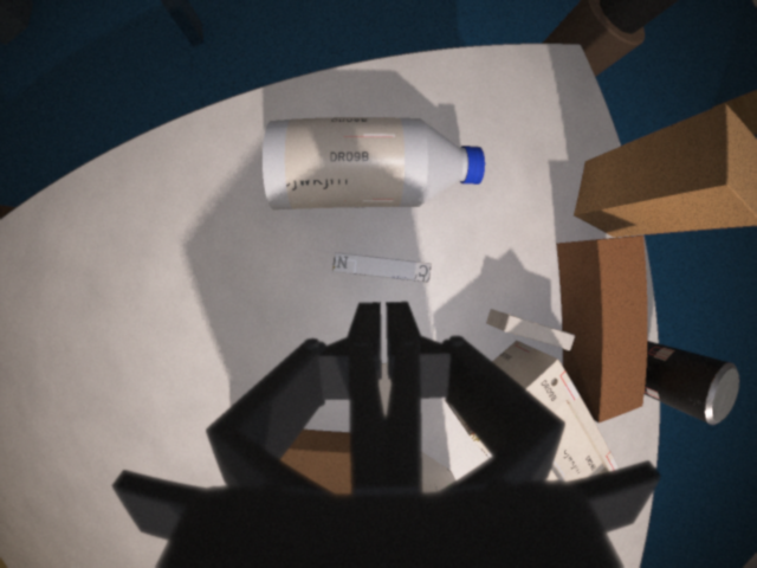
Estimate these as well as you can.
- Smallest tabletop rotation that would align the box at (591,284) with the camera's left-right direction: 83°
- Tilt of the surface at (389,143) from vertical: 85°
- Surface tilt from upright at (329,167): 68°
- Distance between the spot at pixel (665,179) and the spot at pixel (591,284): 10cm
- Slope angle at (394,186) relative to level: 46°
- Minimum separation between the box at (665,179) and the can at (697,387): 11cm
